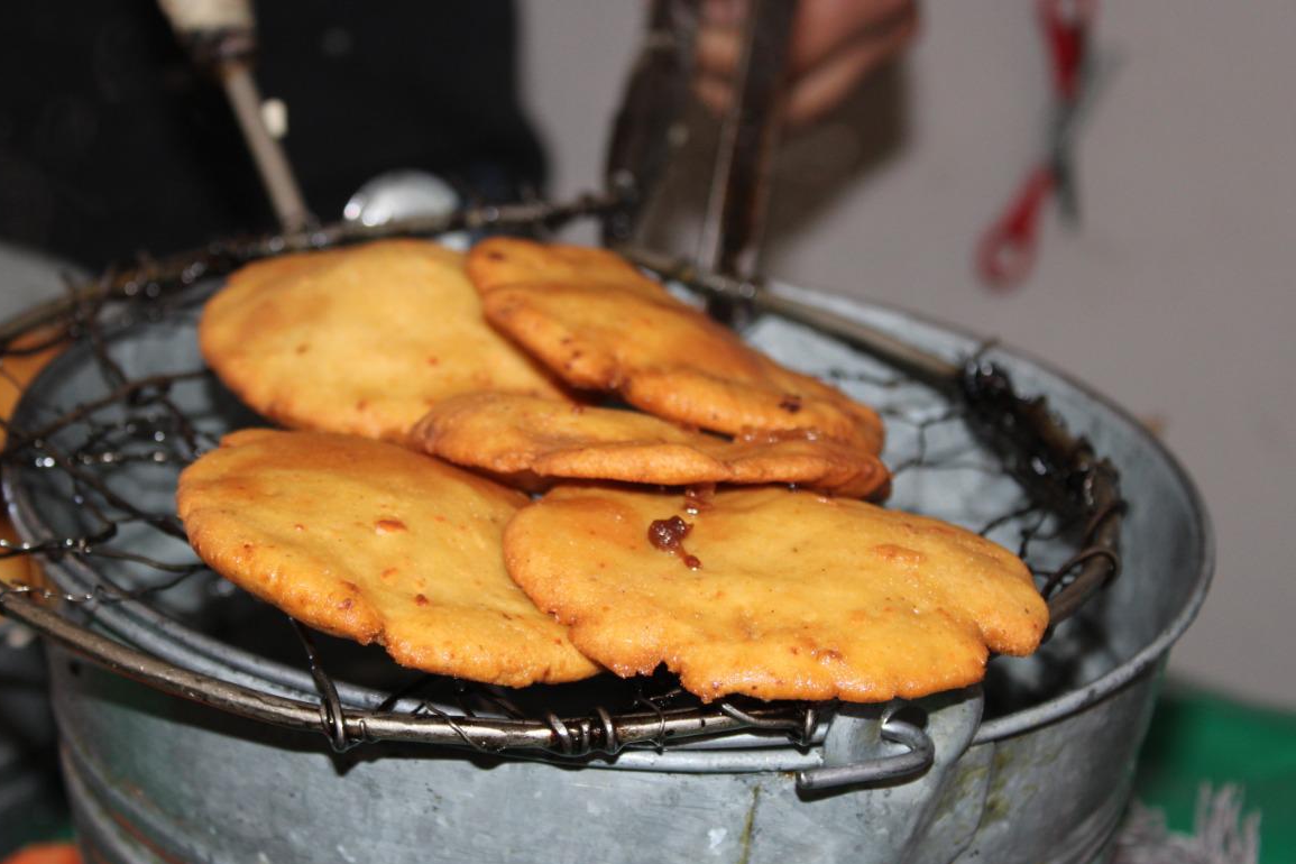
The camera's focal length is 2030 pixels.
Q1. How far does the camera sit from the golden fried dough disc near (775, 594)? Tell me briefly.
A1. Around 45.1 cm.

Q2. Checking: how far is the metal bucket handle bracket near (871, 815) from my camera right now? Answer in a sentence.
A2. That's 43.3 cm.

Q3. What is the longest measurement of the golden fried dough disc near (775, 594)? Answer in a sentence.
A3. It's 12.0 cm long.

